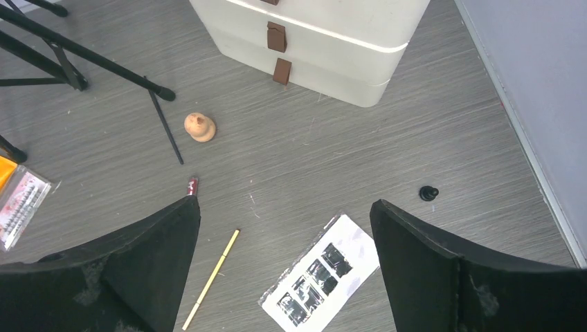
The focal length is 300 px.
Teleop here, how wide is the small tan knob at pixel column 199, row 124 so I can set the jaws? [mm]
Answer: 48 millimeters.
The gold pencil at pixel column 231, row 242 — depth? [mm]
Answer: 419 millimeters.
